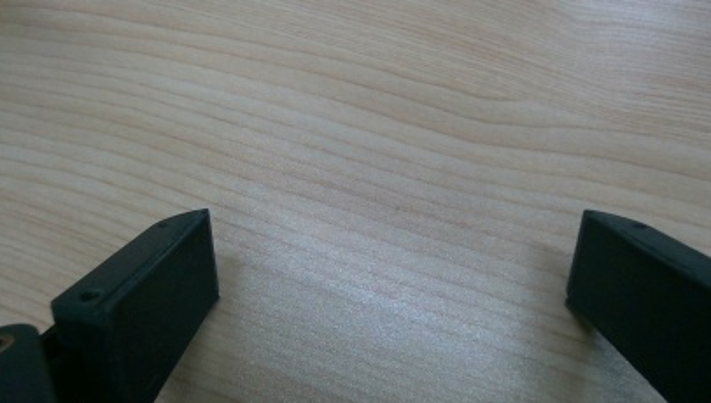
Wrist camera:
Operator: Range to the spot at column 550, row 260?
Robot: 103 millimetres
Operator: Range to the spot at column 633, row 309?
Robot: 69 millimetres
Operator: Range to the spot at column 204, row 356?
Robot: 94 millimetres
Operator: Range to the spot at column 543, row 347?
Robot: 93 millimetres
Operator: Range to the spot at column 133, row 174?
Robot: 116 millimetres
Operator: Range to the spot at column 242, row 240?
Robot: 107 millimetres
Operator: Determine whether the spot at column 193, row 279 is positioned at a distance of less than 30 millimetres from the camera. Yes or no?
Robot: no
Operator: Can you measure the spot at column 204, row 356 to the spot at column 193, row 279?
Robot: 31 millimetres
